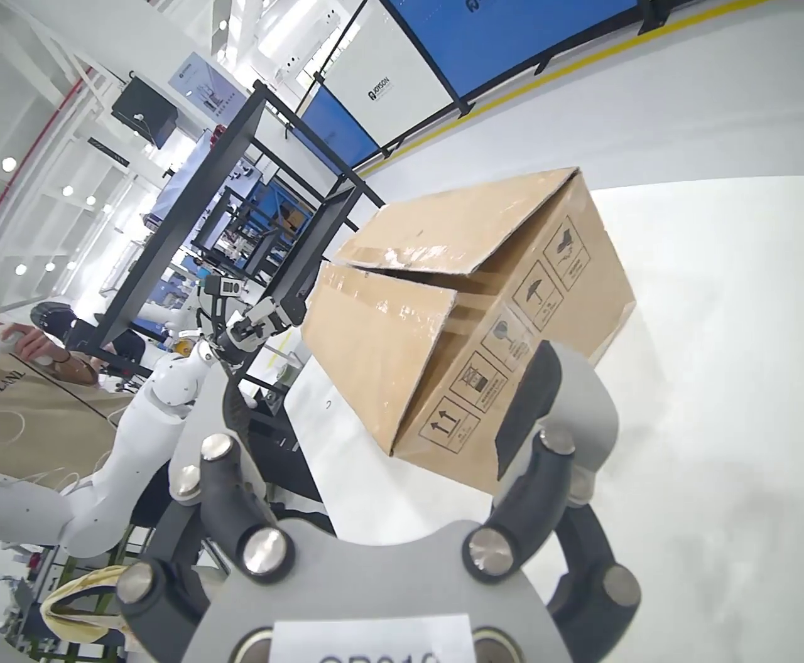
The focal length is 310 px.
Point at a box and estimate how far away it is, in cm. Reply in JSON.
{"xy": [465, 302], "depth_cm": 23.2}
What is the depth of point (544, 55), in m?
1.96
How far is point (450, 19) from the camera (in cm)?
201.4
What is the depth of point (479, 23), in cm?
195.2
